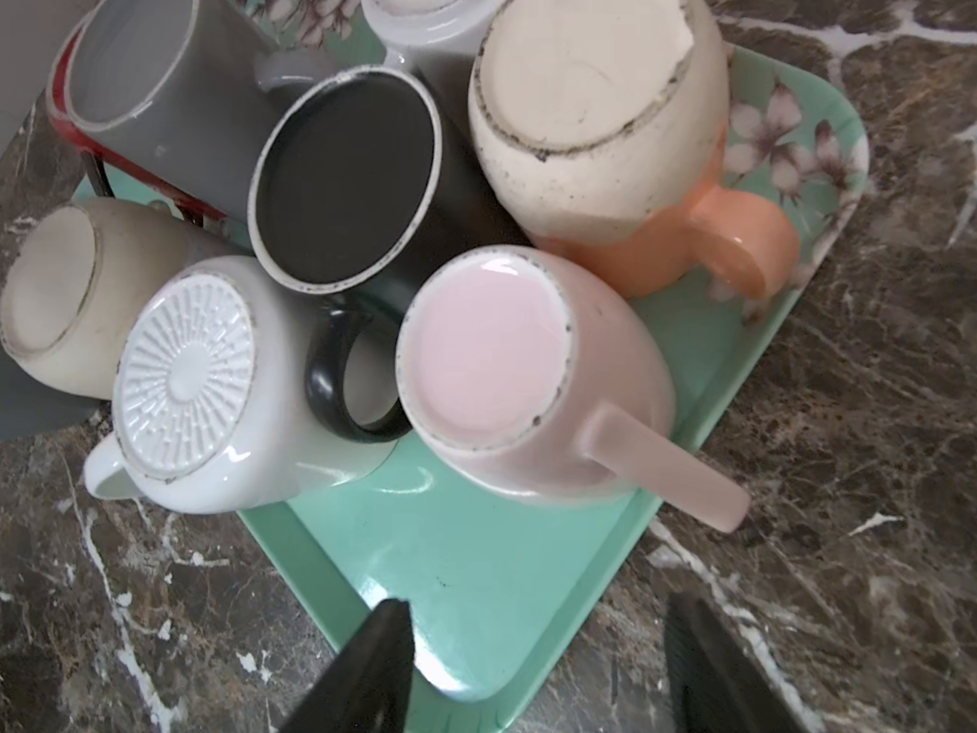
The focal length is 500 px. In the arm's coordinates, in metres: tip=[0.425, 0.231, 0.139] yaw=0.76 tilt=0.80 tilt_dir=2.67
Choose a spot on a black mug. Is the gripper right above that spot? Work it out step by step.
Black mug: pixel (373, 200)
Where the gripper would land: (626, 555)
Gap right in the image ≈ -0.062 m
Gap up in the image ≈ 0.109 m
Image right, in the arm's axes = (cos(yaw), sin(yaw)) = (cos(0.76), sin(0.76)) = (0.725, 0.689)
Image up, in the arm's axes = (-sin(yaw), cos(yaw)) = (-0.689, 0.725)
Move = gap right * image right + gap up * image up = -0.062 * (0.725, 0.689) + 0.109 * (-0.689, 0.725) = (-0.120, 0.036) m
Target = tip + move = (0.425, 0.231) + (-0.120, 0.036) = (0.305, 0.267) m
Length of the move = sqrt((-0.120)^2 + 0.036^2) = 0.125 m
Lined up (within 0.02 m)? 0.125 >= 0.02, so no
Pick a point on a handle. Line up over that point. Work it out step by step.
Handle: pixel (621, 442)
Where the gripper would land: (626, 555)
Gap right in the image ≈ 0.013 m
Gap up in the image ≈ 0.034 m
Image right, in the arm's axes = (cos(yaw), sin(yaw)) = (cos(0.76), sin(0.76)) = (0.725, 0.689)
Image up, in the arm's axes = (-sin(yaw), cos(yaw)) = (-0.689, 0.725)
Move = gap right * image right + gap up * image up = 0.013 * (0.725, 0.689) + 0.034 * (-0.689, 0.725) = (-0.014, 0.034) m
Target = tip + move = (0.425, 0.231) + (-0.014, 0.034) = (0.411, 0.265) m
Length of the move = sqrt((-0.014)^2 + 0.034^2) = 0.037 m
Lined up before the move (within 0.02 m)? 0.037 >= 0.02, so no
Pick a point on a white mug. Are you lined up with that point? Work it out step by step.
White mug: pixel (219, 442)
Where the gripper would land: (626, 555)
Gap right in the image ≈ -0.126 m
Gap up in the image ≈ 0.039 m
Image right, in the arm's axes = (cos(yaw), sin(yaw)) = (cos(0.76), sin(0.76)) = (0.725, 0.689)
Image up, in the arm's axes = (-sin(yaw), cos(yaw)) = (-0.689, 0.725)
Move = gap right * image right + gap up * image up = -0.126 * (0.725, 0.689) + 0.039 * (-0.689, 0.725) = (-0.118, -0.059) m
Target = tip + move = (0.425, 0.231) + (-0.118, -0.059) = (0.307, 0.172) m
Length of the move = sqrt((-0.118)^2 + (-0.059)^2) = 0.132 m
Lined up (within 0.02 m)? 0.132 >= 0.02, so no
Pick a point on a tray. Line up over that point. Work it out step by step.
Tray: pixel (502, 572)
Where the gripper would land: (626, 555)
Gap right in the image ≈ -0.056 m
Gap up in the image ≈ -0.010 m
Image right, in the arm's axes = (cos(yaw), sin(yaw)) = (cos(0.76), sin(0.76)) = (0.725, 0.689)
Image up, in the arm's axes = (-sin(yaw), cos(yaw)) = (-0.689, 0.725)
Move = gap right * image right + gap up * image up = -0.056 * (0.725, 0.689) + (-0.010) * (-0.689, 0.725) = (-0.034, -0.046) m
Target = tip + move = (0.425, 0.231) + (-0.034, -0.046) = (0.391, 0.185) m
Length of the move = sqrt((-0.034)^2 + (-0.046)^2) = 0.057 m
Lined up before the move (within 0.02 m)? 0.057 >= 0.02, so no
